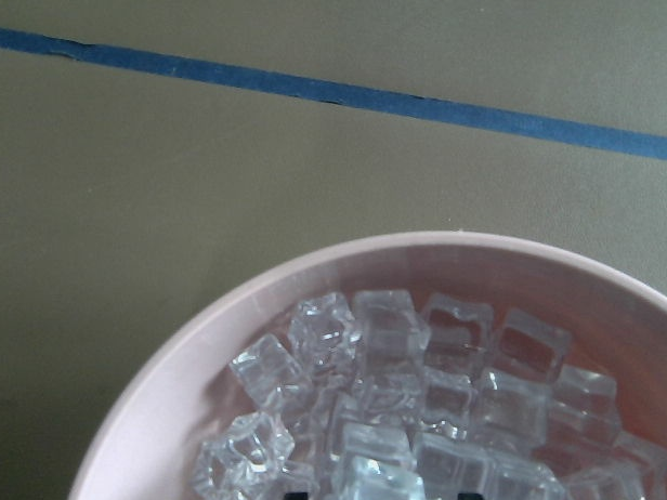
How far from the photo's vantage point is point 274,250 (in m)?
0.230

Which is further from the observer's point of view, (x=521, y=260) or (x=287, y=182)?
(x=287, y=182)

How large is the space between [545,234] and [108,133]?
8.16 inches

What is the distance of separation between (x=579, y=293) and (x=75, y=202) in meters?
0.219

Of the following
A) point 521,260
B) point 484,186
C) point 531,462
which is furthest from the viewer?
point 484,186

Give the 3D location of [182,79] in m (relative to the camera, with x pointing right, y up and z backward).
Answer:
(-0.072, 0.081, -0.238)

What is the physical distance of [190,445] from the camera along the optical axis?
18.0 centimetres

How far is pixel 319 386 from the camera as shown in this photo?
0.576ft

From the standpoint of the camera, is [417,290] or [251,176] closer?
[417,290]

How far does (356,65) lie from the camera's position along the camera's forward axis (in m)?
0.231

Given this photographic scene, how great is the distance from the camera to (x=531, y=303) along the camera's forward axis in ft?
0.546

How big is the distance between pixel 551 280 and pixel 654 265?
0.108m

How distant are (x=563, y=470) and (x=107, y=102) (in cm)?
24.6

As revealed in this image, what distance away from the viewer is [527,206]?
221 millimetres

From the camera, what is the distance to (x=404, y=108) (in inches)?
8.98

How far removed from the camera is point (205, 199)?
234mm

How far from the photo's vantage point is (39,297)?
23.8 centimetres

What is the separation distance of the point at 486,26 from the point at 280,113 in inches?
4.01

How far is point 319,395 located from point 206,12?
18.5cm

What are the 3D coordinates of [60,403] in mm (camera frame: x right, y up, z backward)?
(-127, -72, -235)

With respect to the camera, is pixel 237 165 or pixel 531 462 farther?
pixel 237 165

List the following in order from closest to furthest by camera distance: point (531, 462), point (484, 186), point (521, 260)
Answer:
point (521, 260) < point (531, 462) < point (484, 186)

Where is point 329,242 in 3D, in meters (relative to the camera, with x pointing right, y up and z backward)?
(-0.002, 0.003, -0.228)
